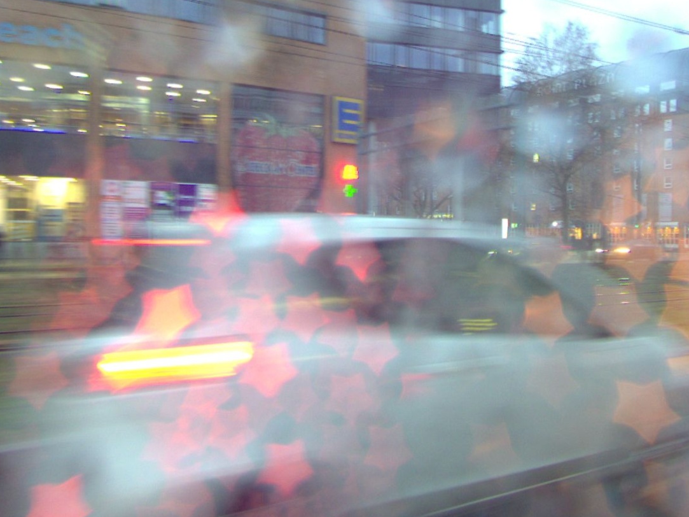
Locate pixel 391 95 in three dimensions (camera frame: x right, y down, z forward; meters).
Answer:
(3.57, -11.99, 47.49)

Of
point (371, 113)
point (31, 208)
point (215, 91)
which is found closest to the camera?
point (31, 208)

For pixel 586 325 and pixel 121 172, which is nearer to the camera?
pixel 586 325

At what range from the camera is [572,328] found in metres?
3.12

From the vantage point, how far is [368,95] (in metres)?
47.2

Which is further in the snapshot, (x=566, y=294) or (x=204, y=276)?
(x=566, y=294)

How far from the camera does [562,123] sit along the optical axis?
5440 cm

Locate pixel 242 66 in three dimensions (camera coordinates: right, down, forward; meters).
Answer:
(-1.01, -1.81, 6.01)

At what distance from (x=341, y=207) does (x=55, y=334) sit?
34681 millimetres

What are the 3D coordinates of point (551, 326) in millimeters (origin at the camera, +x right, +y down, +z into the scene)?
(985, 306, 3073)

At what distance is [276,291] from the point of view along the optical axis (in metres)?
2.37

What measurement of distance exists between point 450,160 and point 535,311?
48.7 metres

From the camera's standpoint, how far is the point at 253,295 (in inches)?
92.7

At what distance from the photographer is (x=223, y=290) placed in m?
2.30

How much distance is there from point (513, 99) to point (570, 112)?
28.8 meters

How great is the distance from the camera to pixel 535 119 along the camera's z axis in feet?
195

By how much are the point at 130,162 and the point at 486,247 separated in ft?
118

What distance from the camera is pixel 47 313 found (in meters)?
10.8

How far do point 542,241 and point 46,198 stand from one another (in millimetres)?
35598

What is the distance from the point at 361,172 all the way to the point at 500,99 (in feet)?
58.0

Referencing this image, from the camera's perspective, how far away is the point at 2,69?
1274 inches

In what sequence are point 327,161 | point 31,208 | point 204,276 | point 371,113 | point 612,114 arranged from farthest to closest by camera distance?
point 612,114 > point 371,113 > point 327,161 > point 31,208 > point 204,276

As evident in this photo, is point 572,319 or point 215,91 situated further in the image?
point 215,91
